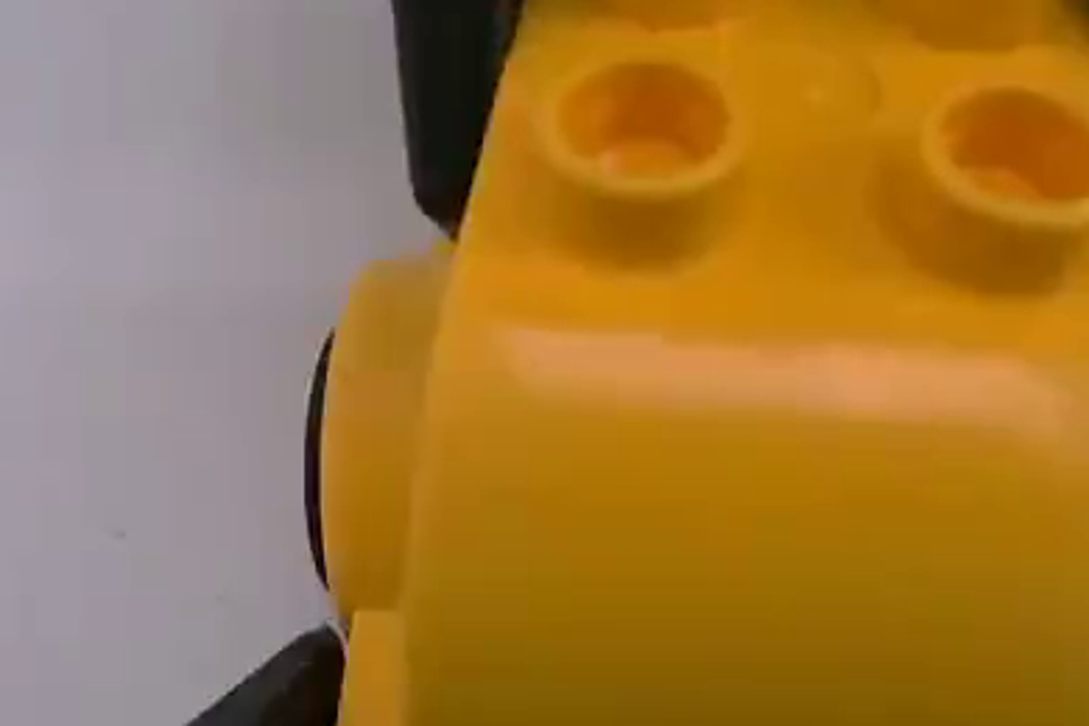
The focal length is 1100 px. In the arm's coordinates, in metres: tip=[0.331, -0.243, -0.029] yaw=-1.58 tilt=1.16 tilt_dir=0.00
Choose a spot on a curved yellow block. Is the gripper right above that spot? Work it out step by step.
Curved yellow block: at (799, 590)
Where the gripper would land: (691, 688)
Error right in the image ≈ 0.005 m
Error up in the image ≈ -0.015 m (measured in the arm's xy plane; from this camera angle, the point appears above the landing spot)
Image right, in the arm's axes = (cos(yaw), sin(yaw)) = (cos(-1.58), sin(-1.58)) = (-0.009, -1.000)
Image up, in the arm's axes = (-sin(yaw), cos(yaw)) = (1.000, -0.009)
Move = error right × image right + error up × image up = 0.005 × (-0.009, -1.000) + (-0.015) × (1.000, -0.009) = (-0.015, -0.005) m
Target = tip + move = (0.331, -0.243) + (-0.015, -0.005) = (0.316, -0.248) m
Length of the move = √((-0.015)² + (-0.005)²) = 0.016 m
Lined up (within 0.02 m)? 0.016 < 0.02, so yes
